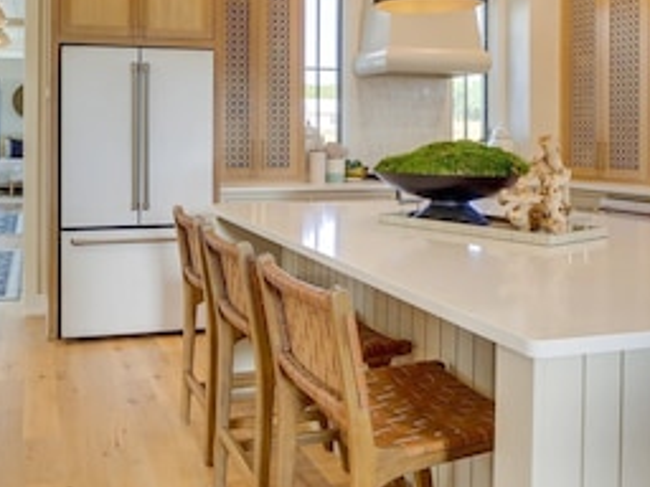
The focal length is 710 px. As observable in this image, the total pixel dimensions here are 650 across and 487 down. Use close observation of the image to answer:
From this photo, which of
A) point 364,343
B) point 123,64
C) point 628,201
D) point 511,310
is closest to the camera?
point 511,310

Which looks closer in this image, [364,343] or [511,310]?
[511,310]

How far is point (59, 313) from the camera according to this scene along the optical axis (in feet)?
13.4

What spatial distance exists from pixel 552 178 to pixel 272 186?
2496 millimetres

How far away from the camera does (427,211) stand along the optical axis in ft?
8.79

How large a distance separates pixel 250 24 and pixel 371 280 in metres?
3.32

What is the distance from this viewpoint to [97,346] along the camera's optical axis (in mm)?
4105

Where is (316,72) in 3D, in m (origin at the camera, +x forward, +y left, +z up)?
(5.28, 0.08, 1.31)

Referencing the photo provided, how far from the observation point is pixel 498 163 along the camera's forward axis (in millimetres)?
2480

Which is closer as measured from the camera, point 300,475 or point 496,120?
point 300,475

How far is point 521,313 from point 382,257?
620 millimetres

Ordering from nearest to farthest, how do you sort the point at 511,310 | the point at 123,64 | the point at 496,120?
the point at 511,310 < the point at 123,64 < the point at 496,120

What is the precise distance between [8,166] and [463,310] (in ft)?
37.2

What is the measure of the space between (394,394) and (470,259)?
0.43 m

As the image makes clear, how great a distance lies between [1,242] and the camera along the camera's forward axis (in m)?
7.22

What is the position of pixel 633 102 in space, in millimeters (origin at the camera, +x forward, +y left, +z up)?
(5145, -2087, 1016)

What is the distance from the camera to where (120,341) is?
423 centimetres

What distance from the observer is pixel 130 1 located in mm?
3954

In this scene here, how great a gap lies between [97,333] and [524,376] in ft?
10.8

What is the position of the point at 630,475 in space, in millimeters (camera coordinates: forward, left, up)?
(1445, -527, -391)

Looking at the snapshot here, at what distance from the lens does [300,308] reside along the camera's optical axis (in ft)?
5.46

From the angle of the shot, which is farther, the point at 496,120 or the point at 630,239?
the point at 496,120

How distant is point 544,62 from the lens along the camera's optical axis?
560 cm
